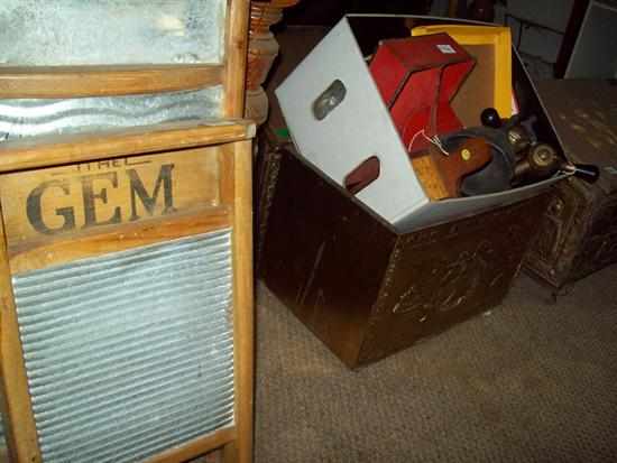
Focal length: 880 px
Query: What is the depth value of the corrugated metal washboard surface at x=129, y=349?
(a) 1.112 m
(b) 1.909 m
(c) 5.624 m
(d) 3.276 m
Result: a
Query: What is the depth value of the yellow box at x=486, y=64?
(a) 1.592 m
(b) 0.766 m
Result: a
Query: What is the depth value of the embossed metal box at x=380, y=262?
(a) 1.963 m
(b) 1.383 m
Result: b
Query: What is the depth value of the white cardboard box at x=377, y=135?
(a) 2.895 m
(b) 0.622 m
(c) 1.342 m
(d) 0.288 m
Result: c
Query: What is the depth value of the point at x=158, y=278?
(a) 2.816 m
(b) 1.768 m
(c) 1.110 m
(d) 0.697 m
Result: c
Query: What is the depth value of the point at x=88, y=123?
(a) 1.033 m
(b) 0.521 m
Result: a
